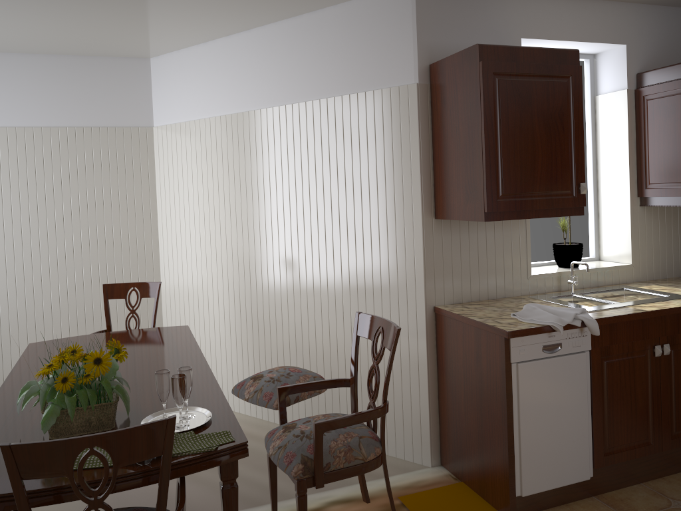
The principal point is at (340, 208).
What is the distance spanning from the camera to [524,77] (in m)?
2.63

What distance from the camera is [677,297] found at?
2.92 meters

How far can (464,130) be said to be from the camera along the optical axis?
106 inches

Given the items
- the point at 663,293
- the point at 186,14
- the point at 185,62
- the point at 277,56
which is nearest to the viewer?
the point at 663,293

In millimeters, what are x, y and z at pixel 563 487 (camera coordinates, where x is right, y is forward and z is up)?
(980, 2581, -1224)

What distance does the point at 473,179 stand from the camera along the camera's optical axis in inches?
104

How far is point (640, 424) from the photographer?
271cm

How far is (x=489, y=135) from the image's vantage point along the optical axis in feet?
8.40

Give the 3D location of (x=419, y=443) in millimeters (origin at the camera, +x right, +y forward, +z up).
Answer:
(407, 3033, -1212)

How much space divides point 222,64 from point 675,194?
2.80m

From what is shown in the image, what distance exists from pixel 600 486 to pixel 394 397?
3.40ft

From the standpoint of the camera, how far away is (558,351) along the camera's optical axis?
8.33 feet

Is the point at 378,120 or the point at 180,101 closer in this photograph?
the point at 378,120

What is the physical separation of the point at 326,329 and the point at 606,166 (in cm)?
196

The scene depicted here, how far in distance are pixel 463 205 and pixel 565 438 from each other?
3.62 feet

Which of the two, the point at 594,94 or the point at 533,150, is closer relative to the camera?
the point at 533,150

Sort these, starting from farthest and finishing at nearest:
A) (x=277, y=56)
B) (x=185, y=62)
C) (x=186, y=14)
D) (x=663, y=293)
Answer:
(x=185, y=62), (x=277, y=56), (x=186, y=14), (x=663, y=293)

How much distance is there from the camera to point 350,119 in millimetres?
3203

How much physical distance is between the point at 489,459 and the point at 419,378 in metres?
0.54

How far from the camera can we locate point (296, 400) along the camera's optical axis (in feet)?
8.36

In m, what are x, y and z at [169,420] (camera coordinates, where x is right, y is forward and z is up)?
(-0.37, 1.27, -0.46)

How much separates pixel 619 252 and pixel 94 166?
351 cm
